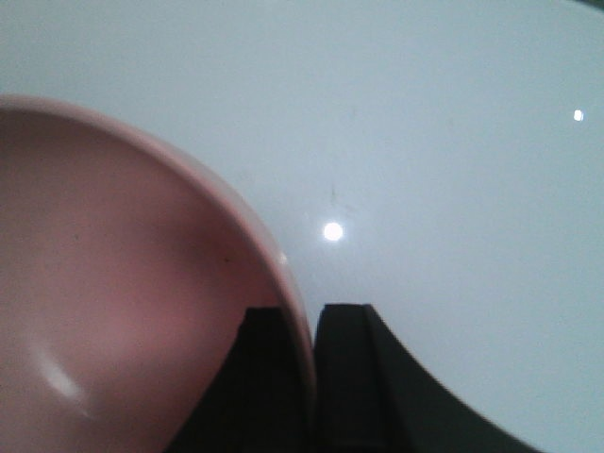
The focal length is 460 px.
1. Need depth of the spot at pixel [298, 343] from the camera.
10.2 cm, roughly.
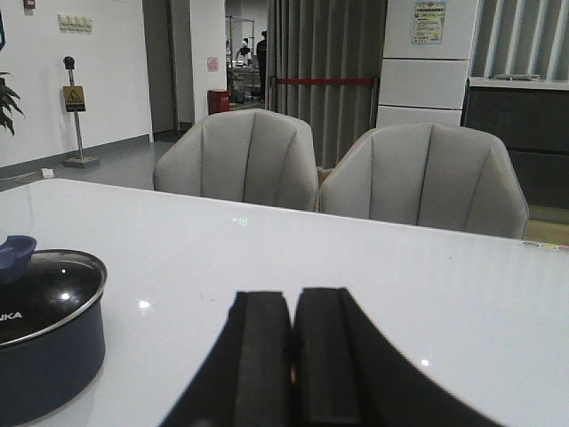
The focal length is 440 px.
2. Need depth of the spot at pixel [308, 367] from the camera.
8.6 cm, roughly.
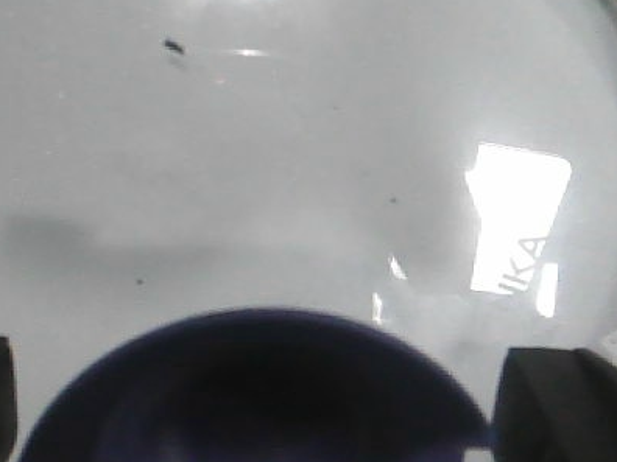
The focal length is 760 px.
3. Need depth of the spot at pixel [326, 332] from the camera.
8.5 cm, roughly.
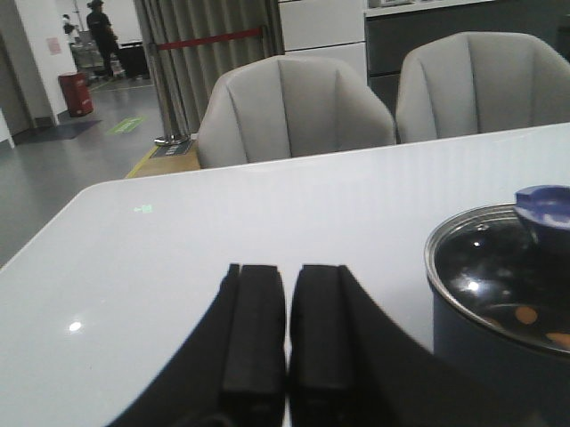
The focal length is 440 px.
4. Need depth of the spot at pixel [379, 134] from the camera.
105.5 cm, roughly.
